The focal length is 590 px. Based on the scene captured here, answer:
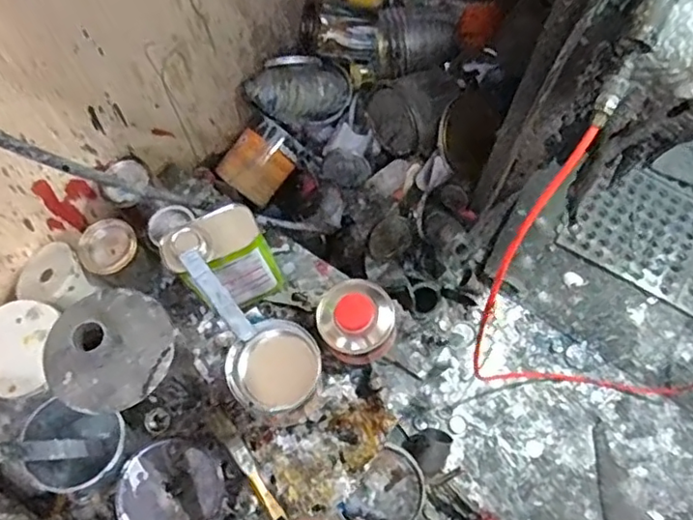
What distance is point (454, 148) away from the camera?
3.733 feet

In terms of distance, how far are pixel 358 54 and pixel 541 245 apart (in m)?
0.723

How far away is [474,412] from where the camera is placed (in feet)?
4.401

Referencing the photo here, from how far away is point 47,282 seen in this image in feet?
2.476

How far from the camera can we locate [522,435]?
1326 millimetres

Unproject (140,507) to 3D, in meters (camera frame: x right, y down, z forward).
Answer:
(-0.231, 0.278, 0.664)

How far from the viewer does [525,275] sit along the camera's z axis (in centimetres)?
144.9

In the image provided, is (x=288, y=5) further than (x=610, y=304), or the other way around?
(x=610, y=304)

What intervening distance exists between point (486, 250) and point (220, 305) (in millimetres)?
957

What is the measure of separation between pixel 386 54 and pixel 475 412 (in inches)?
31.57

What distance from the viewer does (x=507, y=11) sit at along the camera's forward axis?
108.0cm

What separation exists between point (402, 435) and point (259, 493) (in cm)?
64.2

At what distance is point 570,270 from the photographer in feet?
4.788

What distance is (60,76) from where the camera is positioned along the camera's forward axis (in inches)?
26.92

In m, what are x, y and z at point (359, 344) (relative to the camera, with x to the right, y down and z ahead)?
(0.017, 0.116, 0.809)

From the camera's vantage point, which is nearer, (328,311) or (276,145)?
(328,311)

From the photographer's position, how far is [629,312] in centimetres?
142.3

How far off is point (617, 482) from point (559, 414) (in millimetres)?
179

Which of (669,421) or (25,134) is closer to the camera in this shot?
(25,134)

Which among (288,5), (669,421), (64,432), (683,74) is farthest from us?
(669,421)

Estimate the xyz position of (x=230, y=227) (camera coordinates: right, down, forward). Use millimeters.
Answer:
(-137, -38, 700)

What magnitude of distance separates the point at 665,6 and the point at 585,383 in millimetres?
979

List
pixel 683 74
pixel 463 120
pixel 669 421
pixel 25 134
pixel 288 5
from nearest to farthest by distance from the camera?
pixel 683 74 < pixel 25 134 < pixel 288 5 < pixel 463 120 < pixel 669 421
